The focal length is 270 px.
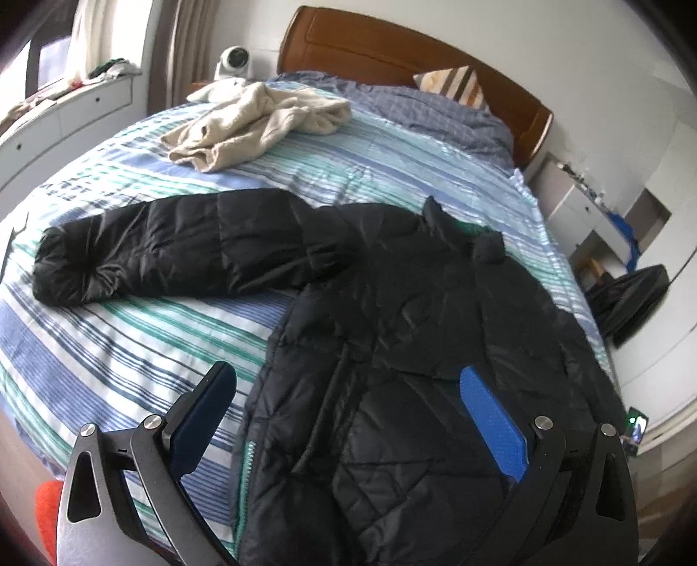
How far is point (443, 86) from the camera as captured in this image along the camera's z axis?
117.3 cm

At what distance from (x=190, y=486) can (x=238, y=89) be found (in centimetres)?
96.3

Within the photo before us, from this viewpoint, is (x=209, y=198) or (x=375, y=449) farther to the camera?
(x=209, y=198)

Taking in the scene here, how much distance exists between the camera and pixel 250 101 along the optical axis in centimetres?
53.9

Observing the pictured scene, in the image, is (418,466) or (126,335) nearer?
(418,466)

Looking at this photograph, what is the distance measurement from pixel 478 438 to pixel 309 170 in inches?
21.36

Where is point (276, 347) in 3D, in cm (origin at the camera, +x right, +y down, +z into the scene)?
(-6.5, 5.5, 24.6)

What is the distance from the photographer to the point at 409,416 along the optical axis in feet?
0.73

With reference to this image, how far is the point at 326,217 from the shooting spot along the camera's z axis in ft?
1.28

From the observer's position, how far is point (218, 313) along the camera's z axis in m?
0.27

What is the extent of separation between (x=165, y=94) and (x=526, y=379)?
2340 mm

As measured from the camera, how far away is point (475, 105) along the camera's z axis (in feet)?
3.93

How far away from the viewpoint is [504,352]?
32.8cm

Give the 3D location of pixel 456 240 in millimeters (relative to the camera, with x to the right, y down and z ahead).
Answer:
(213, -94, 483)

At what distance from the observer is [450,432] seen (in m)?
0.22

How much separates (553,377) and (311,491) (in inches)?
15.40

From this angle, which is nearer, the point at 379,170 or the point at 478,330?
the point at 478,330
